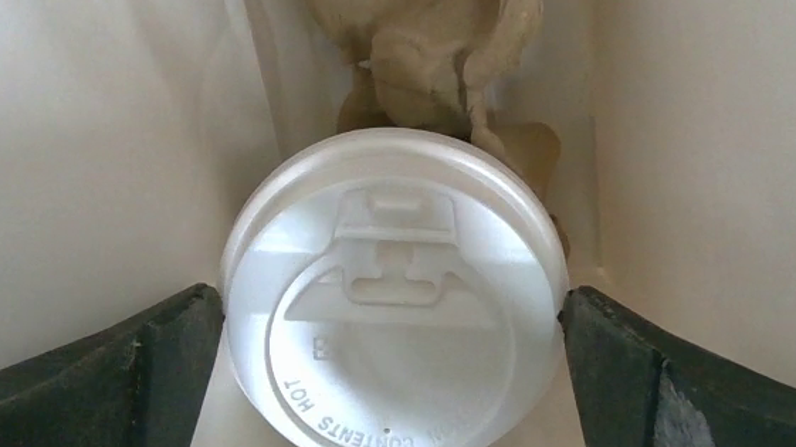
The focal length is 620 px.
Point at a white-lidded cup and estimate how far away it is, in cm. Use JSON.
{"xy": [396, 281], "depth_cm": 14.4}
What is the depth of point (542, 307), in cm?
14.3
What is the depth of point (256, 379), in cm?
14.8
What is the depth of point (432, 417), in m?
0.154
